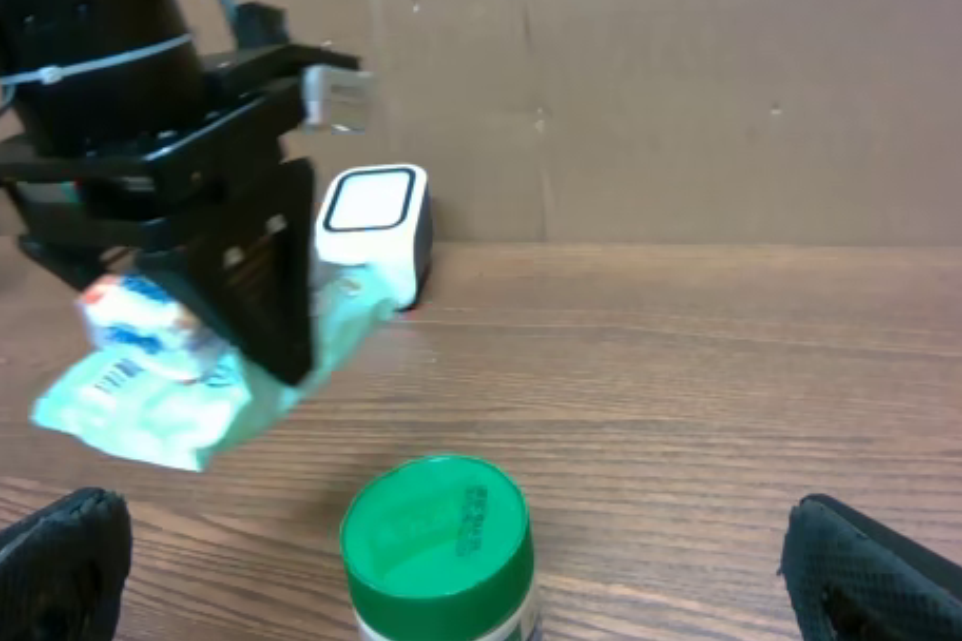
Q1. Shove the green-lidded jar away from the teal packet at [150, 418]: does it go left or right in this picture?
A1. right

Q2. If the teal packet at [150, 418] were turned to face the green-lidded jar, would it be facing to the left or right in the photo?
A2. right

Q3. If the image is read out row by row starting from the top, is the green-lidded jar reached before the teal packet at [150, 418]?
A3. no

